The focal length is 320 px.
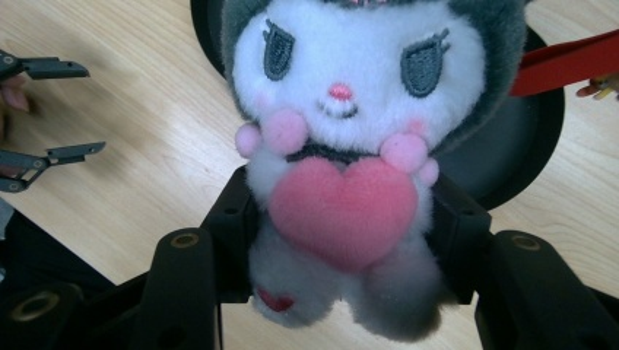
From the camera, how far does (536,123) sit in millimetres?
241

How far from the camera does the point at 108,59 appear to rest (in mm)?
286

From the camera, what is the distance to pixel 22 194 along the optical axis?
12.46 inches

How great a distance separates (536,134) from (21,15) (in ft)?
1.498

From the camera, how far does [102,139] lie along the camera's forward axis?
29.6 cm

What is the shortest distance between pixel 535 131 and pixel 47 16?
43.0 cm

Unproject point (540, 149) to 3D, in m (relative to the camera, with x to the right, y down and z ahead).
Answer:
(0.170, -0.018, 0.230)

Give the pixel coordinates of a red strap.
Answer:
(570, 61)

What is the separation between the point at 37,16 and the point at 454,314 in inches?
18.15

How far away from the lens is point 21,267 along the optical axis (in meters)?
0.385

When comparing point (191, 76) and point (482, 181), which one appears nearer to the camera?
point (482, 181)

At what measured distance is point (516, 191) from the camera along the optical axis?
0.229 m

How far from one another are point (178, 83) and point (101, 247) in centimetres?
17.9

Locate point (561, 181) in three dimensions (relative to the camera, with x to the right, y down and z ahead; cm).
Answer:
(20.0, 0.5, 25.0)

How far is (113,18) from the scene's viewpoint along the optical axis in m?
0.281

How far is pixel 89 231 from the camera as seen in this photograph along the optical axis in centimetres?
31.1

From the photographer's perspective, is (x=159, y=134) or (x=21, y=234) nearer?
(x=159, y=134)

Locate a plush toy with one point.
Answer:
(351, 110)
